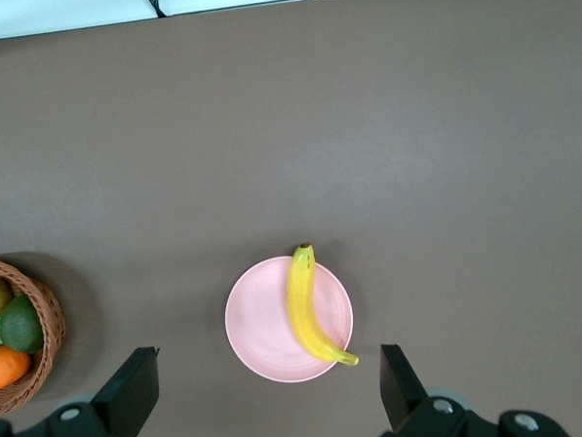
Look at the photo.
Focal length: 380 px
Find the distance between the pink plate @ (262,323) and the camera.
606 mm.
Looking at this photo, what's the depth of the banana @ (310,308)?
579 mm.
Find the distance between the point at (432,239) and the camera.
589 mm.
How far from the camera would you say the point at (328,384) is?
It's 612 mm away.
